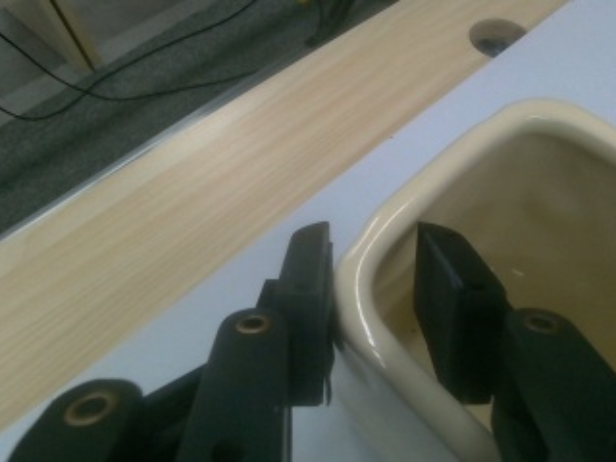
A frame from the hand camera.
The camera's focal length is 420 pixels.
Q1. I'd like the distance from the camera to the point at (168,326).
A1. approximately 7 in

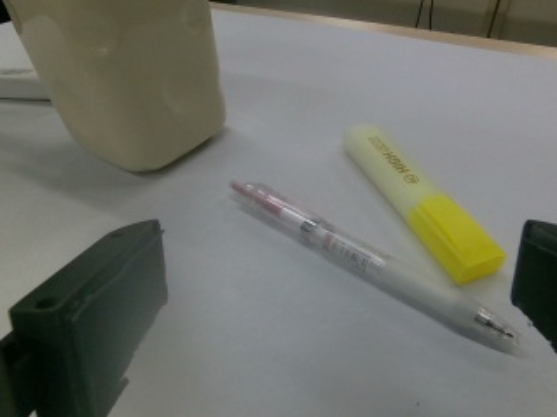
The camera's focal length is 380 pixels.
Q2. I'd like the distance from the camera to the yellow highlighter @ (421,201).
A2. approximately 7 in

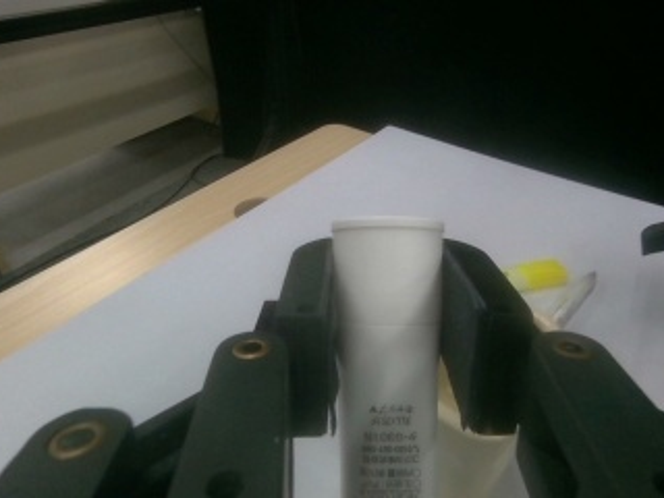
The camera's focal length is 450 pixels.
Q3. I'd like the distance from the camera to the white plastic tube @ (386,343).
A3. approximately 3 in

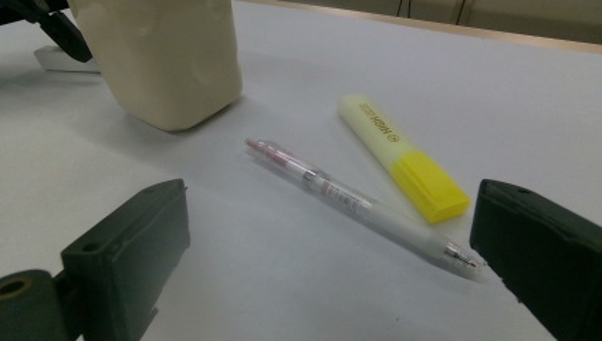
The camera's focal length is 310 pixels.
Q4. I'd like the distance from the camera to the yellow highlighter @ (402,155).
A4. approximately 7 in

